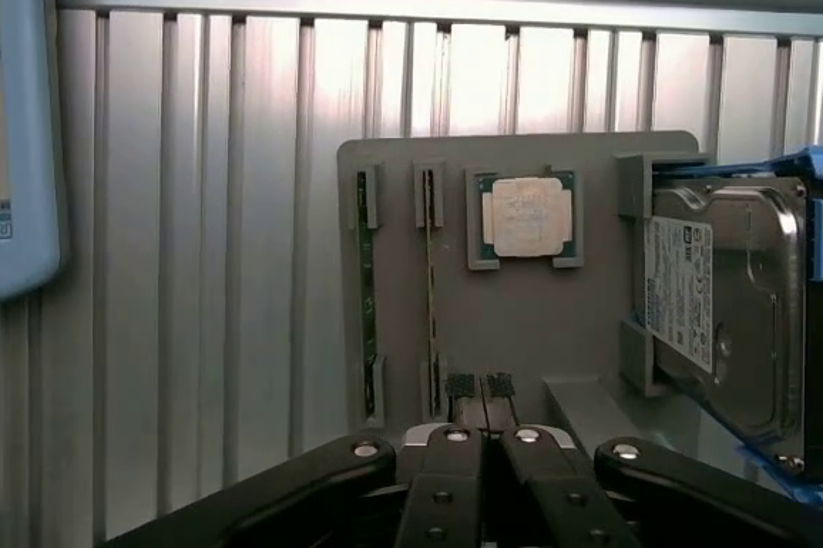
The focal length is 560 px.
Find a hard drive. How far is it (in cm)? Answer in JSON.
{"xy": [753, 338], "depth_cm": 19.9}
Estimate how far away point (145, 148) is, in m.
0.328
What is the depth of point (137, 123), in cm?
32.7
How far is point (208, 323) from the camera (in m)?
0.333
